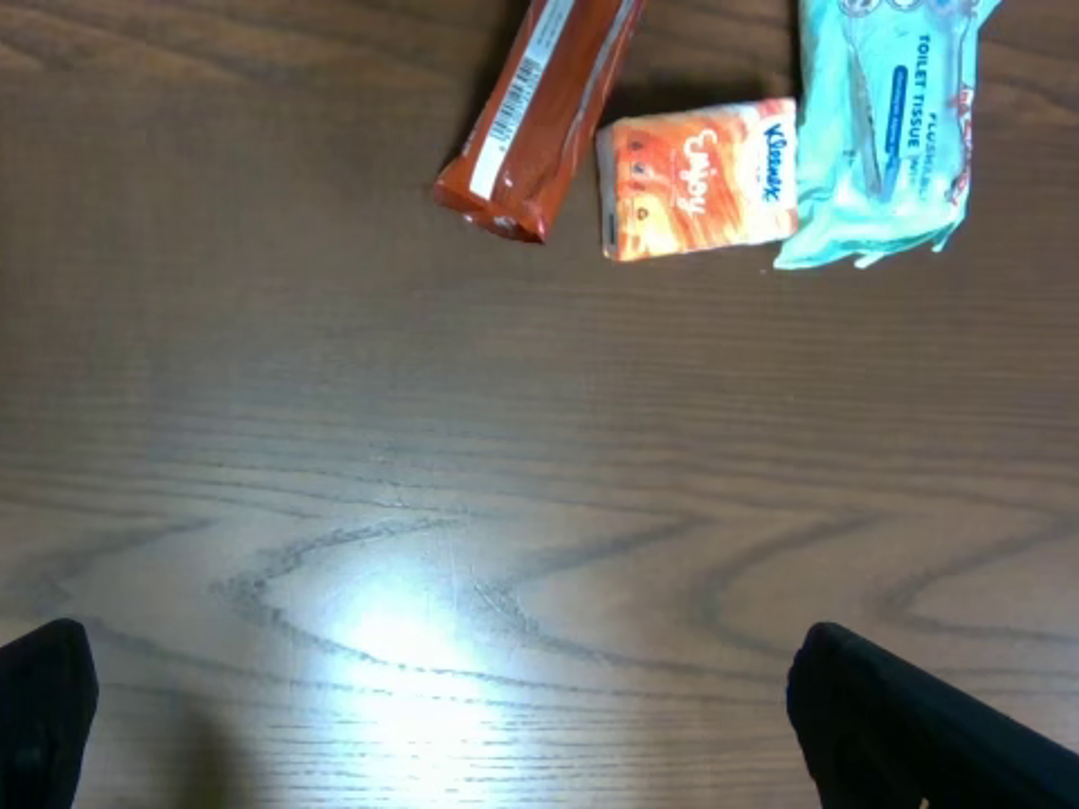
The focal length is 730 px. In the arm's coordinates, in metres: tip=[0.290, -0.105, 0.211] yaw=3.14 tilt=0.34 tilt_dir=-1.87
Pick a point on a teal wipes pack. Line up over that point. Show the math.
Teal wipes pack: at (882, 124)
Spot straight below the gripper: (384, 414)
Offset right in the image: about 0.186 m
Offset up in the image: about 0.116 m
Image right, in the arm's axes = (cos(yaw), sin(yaw)) = (cos(3.14), sin(3.14)) = (-1.000, 0.002)
Image up, in the arm's axes = (-sin(yaw), cos(yaw)) = (-0.002, -1.000)
Move = offset right * image right + offset up * image up = 0.186 * (-1.000, 0.002) + 0.116 * (-0.002, -1.000) = (-0.186, -0.116) m
Target = tip + move = (0.290, -0.105) + (-0.186, -0.116) = (0.104, -0.221) m
Distance to move = sqrt((-0.186)^2 + (-0.116)^2) = 0.219 m
Lined up before moving (within 0.02 m)? 0.219 >= 0.02, so no
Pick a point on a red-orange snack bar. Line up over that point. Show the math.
Red-orange snack bar: at (538, 113)
Spot straight below the gripper: (384, 414)
Offset right in the image: about 0.057 m
Offset up in the image: about 0.119 m
Image right, in the arm's axes = (cos(yaw), sin(yaw)) = (cos(3.14), sin(3.14)) = (-1.000, 0.002)
Image up, in the arm's axes = (-sin(yaw), cos(yaw)) = (-0.002, -1.000)
Move = offset right * image right + offset up * image up = 0.057 * (-1.000, 0.002) + 0.119 * (-0.002, -1.000) = (-0.057, -0.119) m
Target = tip + move = (0.290, -0.105) + (-0.057, -0.119) = (0.233, -0.224) m
Distance to move = sqrt((-0.057)^2 + (-0.119)^2) = 0.132 m
Lined up before moving (within 0.02 m)? 0.132 >= 0.02, so no
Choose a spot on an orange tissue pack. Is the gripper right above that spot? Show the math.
Orange tissue pack: at (697, 183)
Spot straight below the gripper: (384, 414)
Offset right in the image: about 0.119 m
Offset up in the image: about 0.094 m
Image right, in the arm's axes = (cos(yaw), sin(yaw)) = (cos(3.14), sin(3.14)) = (-1.000, 0.002)
Image up, in the arm's axes = (-sin(yaw), cos(yaw)) = (-0.002, -1.000)
Move = offset right * image right + offset up * image up = 0.119 * (-1.000, 0.002) + 0.094 * (-0.002, -1.000) = (-0.119, -0.094) m
Target = tip + move = (0.290, -0.105) + (-0.119, -0.094) = (0.171, -0.199) m
Distance to move = sqrt((-0.119)^2 + (-0.094)^2) = 0.152 m
Lined up (within 0.02 m)? 0.152 >= 0.02, so no
